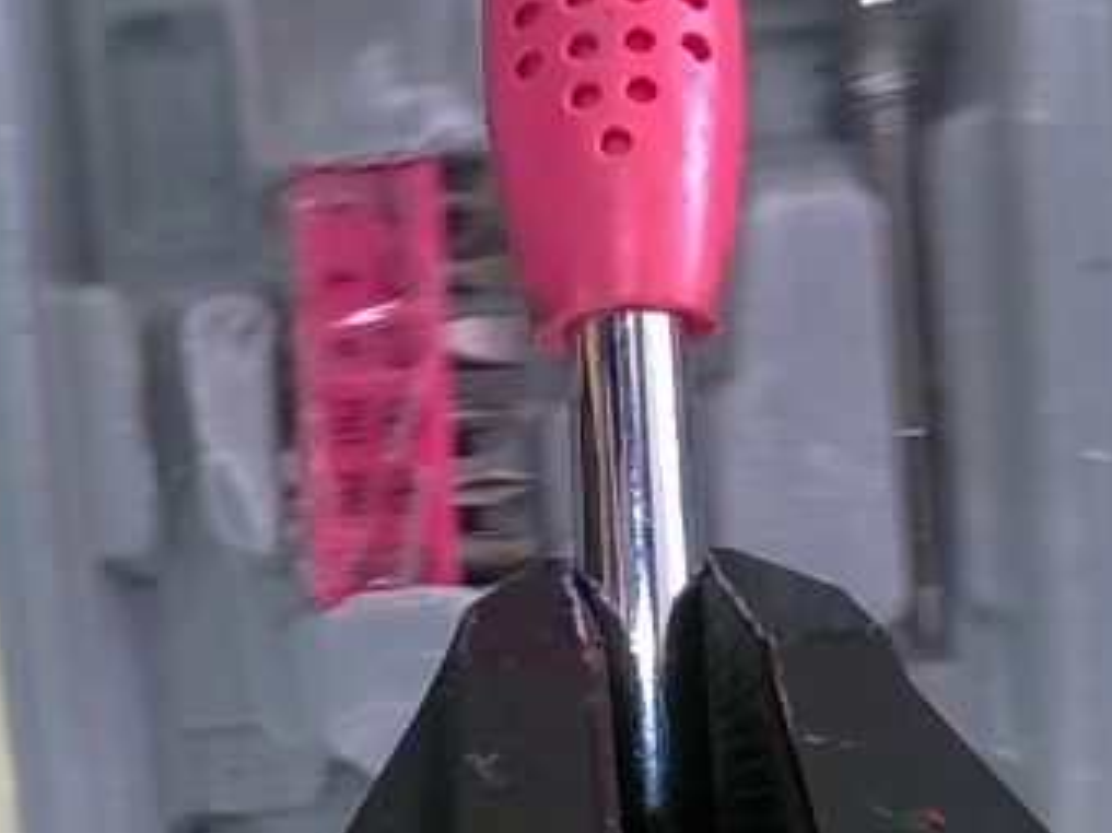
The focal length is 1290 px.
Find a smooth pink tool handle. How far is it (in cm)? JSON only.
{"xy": [615, 24], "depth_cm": 10.1}
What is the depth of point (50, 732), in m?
0.14
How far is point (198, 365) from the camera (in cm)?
14.5
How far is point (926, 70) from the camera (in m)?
0.14
